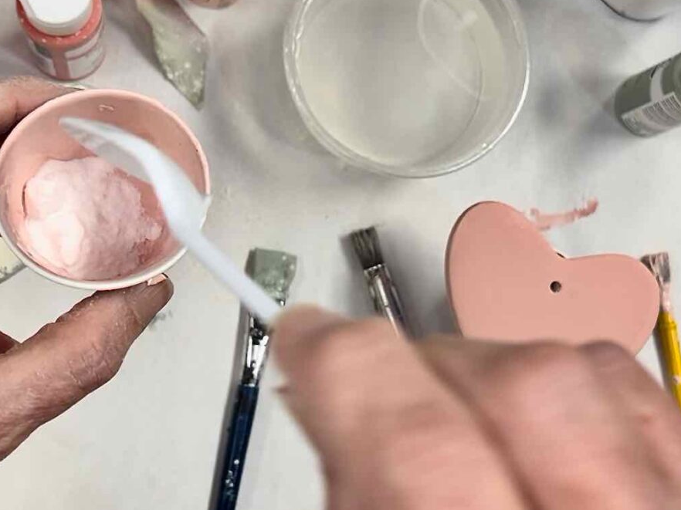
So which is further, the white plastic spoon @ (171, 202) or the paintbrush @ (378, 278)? The paintbrush
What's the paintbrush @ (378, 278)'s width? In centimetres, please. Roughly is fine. ~1 centimetre
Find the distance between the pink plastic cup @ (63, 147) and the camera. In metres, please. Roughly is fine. ~0.43 metres
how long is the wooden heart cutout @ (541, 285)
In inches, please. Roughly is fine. ~3 inches
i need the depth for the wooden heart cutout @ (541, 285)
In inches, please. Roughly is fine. ~19 inches
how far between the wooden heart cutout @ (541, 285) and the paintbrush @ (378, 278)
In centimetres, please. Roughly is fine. ~7 centimetres
